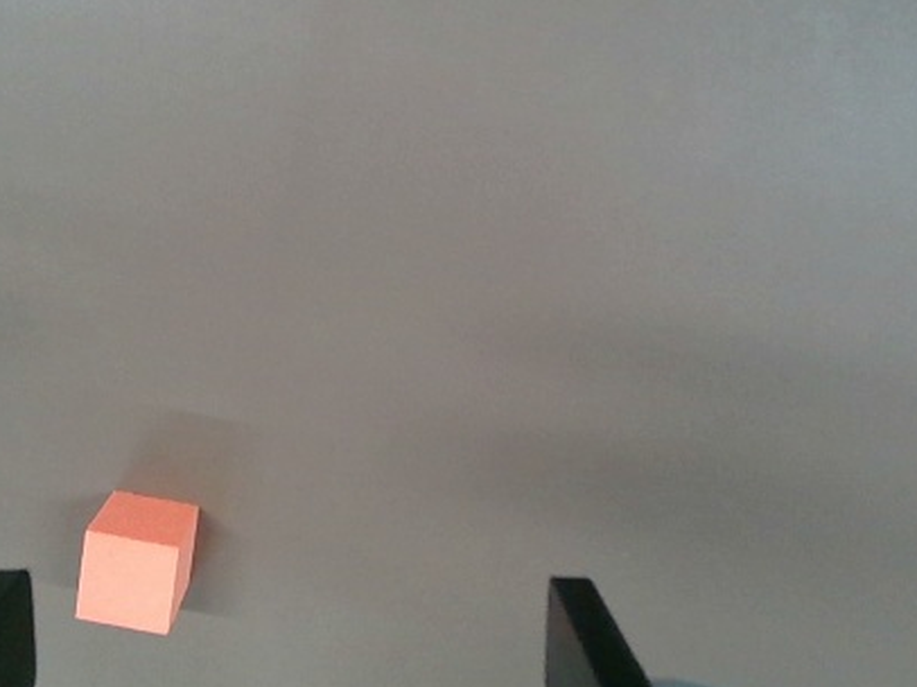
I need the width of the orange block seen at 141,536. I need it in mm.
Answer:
67 millimeters
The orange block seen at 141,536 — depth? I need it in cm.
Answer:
55.2 centimeters
